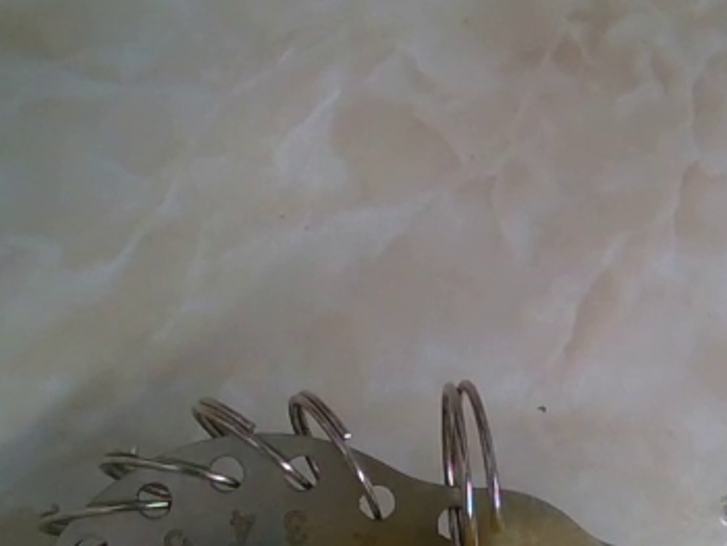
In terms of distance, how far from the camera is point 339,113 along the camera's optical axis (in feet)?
0.537

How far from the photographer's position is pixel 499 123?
0.169 meters

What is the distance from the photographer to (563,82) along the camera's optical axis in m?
0.176

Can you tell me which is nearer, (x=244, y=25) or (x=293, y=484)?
(x=293, y=484)

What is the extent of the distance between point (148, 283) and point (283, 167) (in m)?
0.033

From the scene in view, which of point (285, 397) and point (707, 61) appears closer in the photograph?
point (285, 397)

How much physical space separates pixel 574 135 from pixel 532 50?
0.072 ft

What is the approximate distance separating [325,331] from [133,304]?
3.2cm

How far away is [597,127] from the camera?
6.82 inches

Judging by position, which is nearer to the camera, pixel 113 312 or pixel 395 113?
pixel 113 312

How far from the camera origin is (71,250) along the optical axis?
0.477 feet

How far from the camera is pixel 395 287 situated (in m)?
0.152

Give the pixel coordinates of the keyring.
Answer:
[287, 528]

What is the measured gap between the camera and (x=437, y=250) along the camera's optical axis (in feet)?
0.513

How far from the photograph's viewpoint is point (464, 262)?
0.156 metres

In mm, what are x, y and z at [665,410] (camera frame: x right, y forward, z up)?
(58, 152, -27)

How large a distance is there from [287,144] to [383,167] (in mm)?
19

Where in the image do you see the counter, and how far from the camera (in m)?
(653, 108), 0.178 m

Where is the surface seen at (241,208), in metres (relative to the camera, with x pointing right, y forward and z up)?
(-0.022, 0.153, 0.012)
